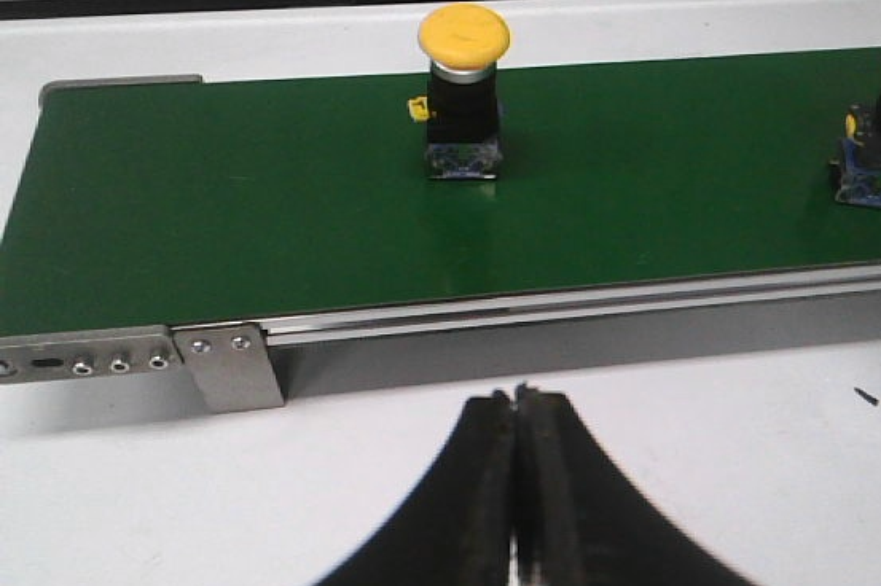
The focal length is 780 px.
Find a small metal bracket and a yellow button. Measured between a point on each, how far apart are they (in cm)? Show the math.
Small metal bracket: at (225, 357), depth ≈ 33.2 cm
Yellow button: at (462, 35), depth ≈ 32.5 cm
Offset in the image plane ≈ 16.8 cm
Depth offset = 33.2 - 32.5 = 0.7 cm
Straight-line distance = sqrt(offset in the image plane^2 + depth offset^2) = sqrt(16.8^2 + 0.7^2) = 16.8 cm
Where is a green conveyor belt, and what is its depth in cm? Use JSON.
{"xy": [234, 199], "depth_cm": 35.9}
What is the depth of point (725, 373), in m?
0.401
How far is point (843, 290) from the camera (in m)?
0.366
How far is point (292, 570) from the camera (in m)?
0.328
